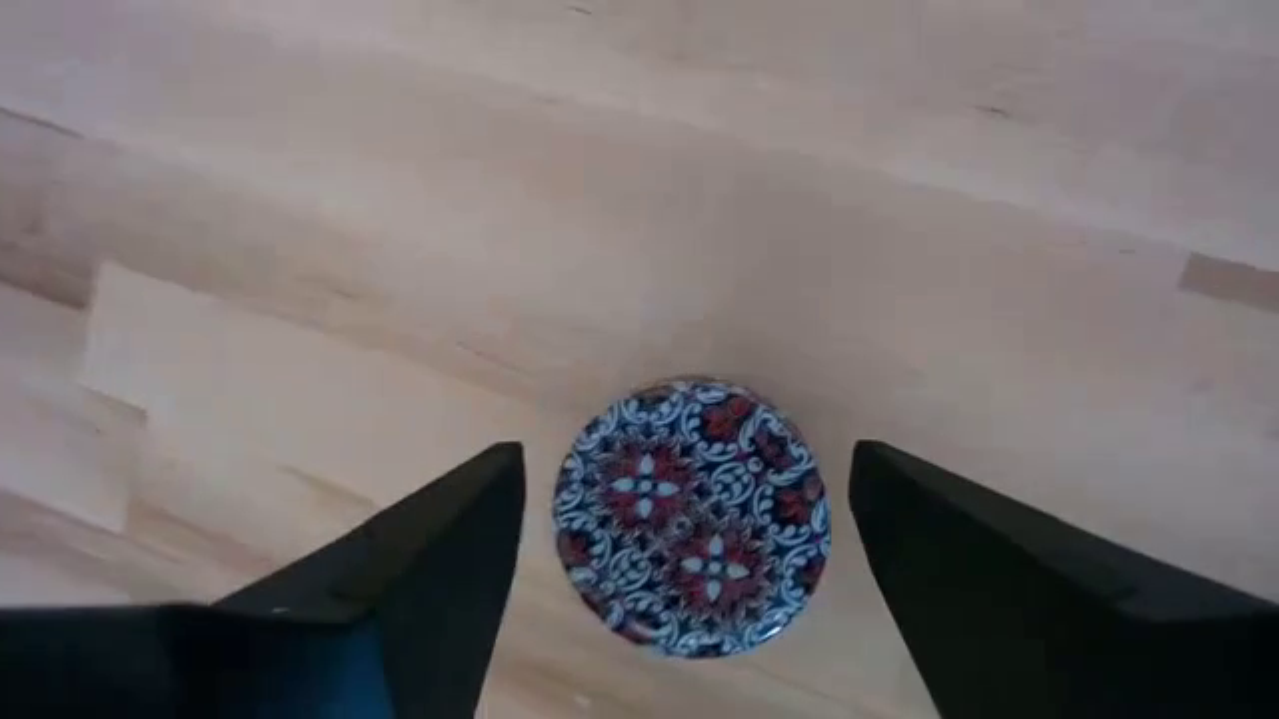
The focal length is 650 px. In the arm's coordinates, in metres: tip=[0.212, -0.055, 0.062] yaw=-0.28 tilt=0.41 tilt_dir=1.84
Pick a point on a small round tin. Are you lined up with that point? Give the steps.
Small round tin: pixel (688, 514)
Spot straight below the gripper: (719, 445)
Error right in the picture ~ -0.006 m
Error up in the picture ~ -0.015 m
Picture right, in the arm's axes = (cos(yaw), sin(yaw)) = (cos(-0.28), sin(-0.28)) = (0.961, -0.276)
Picture up, in the arm's axes = (-sin(yaw), cos(yaw)) = (0.276, 0.961)
Move = error right * picture right + error up * picture up = -0.006 * (0.961, -0.276) + (-0.015) * (0.276, 0.961) = (-0.010, -0.013) m
Goal = tip + move = (0.212, -0.055) + (-0.010, -0.013) = (0.202, -0.068) m
Distance to move = sqrt((-0.010)**2 + (-0.013)**2) = 0.016 m
Lined up (within 0.02 m)? 0.016 < 0.02, so yes
